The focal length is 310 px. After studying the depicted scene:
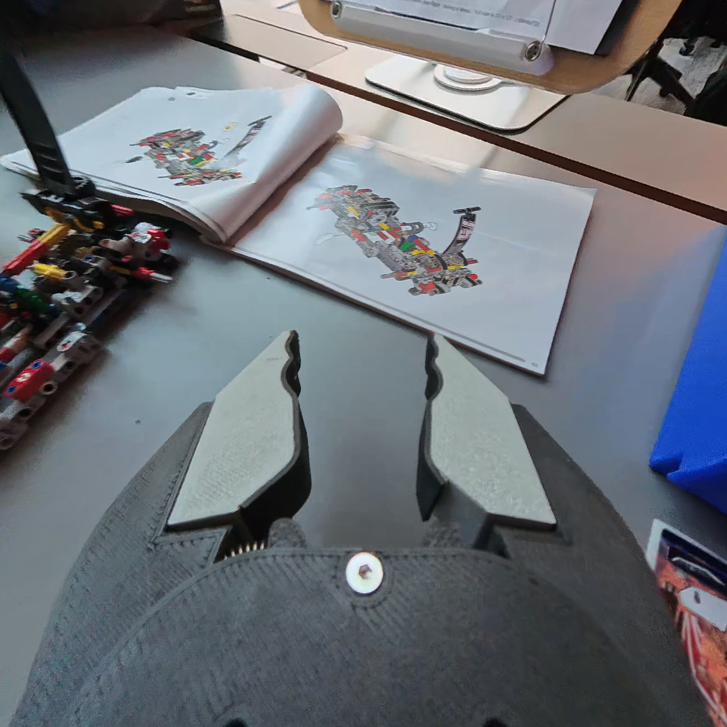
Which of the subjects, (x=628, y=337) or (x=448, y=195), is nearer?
(x=628, y=337)

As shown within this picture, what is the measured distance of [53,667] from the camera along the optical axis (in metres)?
0.043

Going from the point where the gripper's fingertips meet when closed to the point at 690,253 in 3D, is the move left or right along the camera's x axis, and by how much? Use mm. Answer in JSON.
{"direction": "right", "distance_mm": 251}

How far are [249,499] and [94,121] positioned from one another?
0.495m

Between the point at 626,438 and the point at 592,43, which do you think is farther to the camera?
the point at 592,43

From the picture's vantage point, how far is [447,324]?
0.663 ft

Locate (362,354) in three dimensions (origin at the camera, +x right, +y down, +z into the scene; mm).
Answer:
(-1, -5, 195)

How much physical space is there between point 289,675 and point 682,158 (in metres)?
0.473

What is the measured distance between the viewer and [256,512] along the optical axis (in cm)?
6.4

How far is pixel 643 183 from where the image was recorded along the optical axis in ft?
0.910

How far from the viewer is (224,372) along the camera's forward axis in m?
0.191

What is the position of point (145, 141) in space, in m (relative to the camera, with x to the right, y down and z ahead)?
(-0.215, -0.219, 0.302)

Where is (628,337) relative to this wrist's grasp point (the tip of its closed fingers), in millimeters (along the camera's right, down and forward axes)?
(173, -3, 45)

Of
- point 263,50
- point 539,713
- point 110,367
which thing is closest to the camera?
point 539,713

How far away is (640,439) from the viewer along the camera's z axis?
166 mm

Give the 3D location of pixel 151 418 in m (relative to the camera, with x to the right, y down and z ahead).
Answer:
(-0.122, 0.032, 0.176)

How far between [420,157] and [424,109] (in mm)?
111

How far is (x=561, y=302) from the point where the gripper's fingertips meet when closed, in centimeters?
15.0

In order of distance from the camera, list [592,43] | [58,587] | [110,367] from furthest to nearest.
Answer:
[592,43]
[110,367]
[58,587]

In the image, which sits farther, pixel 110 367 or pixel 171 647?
pixel 110 367

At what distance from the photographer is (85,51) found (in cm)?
45.0

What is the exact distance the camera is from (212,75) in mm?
402

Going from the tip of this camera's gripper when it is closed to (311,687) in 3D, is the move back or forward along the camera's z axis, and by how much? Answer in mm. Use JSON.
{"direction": "back", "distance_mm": 114}

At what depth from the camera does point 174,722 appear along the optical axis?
0.036 meters

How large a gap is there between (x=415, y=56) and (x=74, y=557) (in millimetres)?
453

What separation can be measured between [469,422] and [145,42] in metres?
0.724

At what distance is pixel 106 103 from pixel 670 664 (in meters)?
0.597
